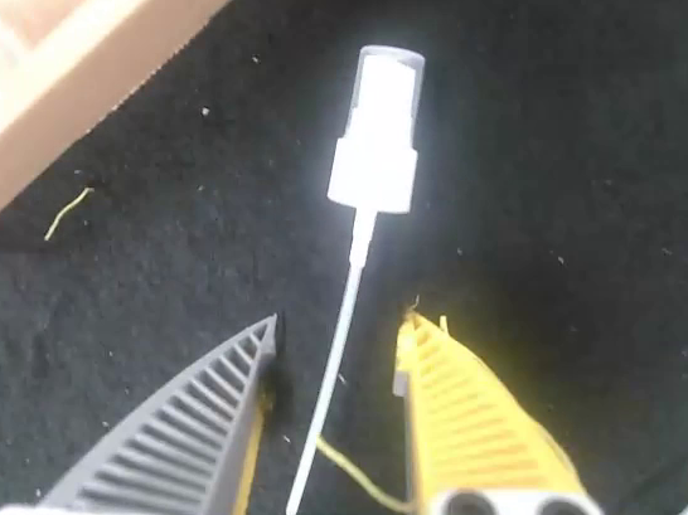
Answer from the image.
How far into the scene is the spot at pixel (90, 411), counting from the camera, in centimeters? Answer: 19.2 centimeters.
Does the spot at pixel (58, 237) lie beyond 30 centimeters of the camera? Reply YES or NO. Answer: NO.
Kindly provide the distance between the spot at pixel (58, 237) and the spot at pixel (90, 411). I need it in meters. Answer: 0.059 meters.
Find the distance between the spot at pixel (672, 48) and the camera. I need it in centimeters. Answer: 16.8 centimeters.
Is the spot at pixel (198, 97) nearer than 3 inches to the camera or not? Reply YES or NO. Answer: NO.
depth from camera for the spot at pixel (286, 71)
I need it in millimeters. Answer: 169 millimeters.
